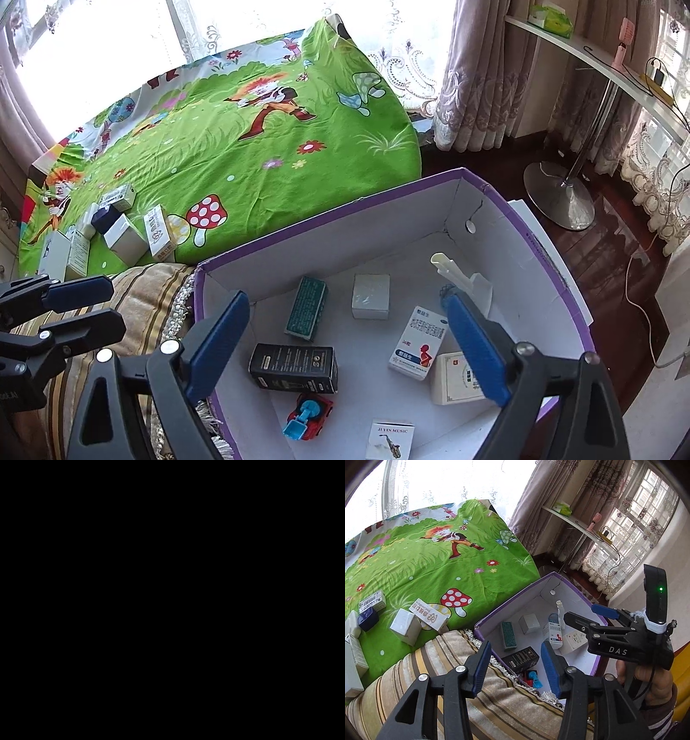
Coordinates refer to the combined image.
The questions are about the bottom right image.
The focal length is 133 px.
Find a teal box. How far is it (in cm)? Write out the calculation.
Position in the image: (509, 635)
Opposite edges: (504, 621), (511, 649)
Size in pixels = √((511 - 504)² + (649 - 621)²) = 29 px
Real size ≈ 7.2 cm
Depth = focal length × real size / size in pixels = 133 × 7.2 / 29 = 33.0 cm
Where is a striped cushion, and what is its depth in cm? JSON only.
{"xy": [431, 654], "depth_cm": 13.9}
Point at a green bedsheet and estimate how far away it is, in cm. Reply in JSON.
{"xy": [431, 567], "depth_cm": 27.0}
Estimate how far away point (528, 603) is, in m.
0.434
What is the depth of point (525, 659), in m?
0.275
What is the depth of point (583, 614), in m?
0.394
